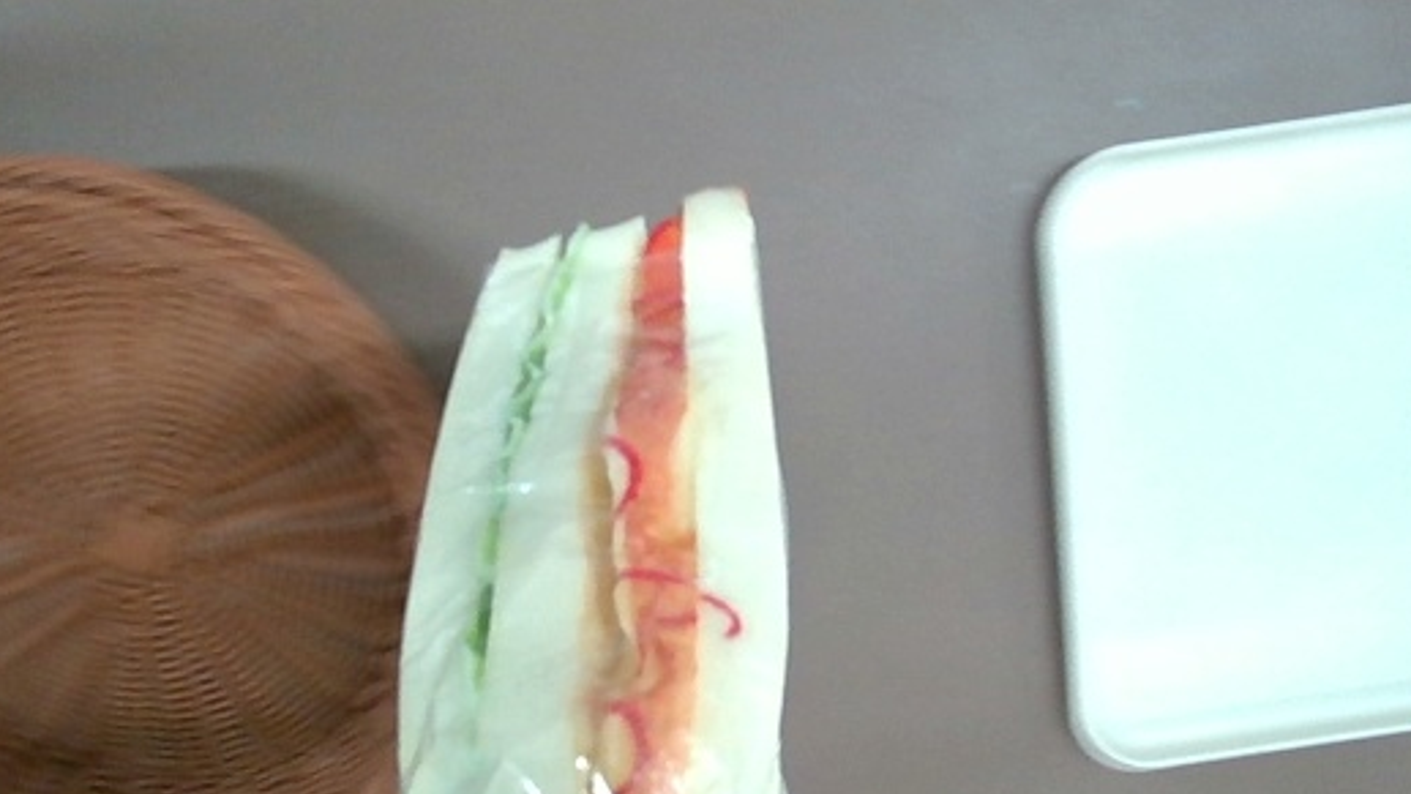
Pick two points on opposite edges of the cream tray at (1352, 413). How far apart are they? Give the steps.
Physical size ≈ 26.8 cm
Edges: (1326, 118), (1368, 734)
Size in pixels = √((1368 - 1326)² + (734 - 118)²) = 617 px
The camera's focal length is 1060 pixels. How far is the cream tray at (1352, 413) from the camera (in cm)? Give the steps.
Distance = focal length · physical size / size in pixels = 1060 · 26.8 / 617 = 46.0 cm
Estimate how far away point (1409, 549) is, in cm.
45.8
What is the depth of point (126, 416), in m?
0.417
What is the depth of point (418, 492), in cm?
39.3
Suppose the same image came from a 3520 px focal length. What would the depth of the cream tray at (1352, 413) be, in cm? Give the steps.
Distance = focal length · physical size / size in pixels = 3520 · 26.8 / 617 = 152.9 cm
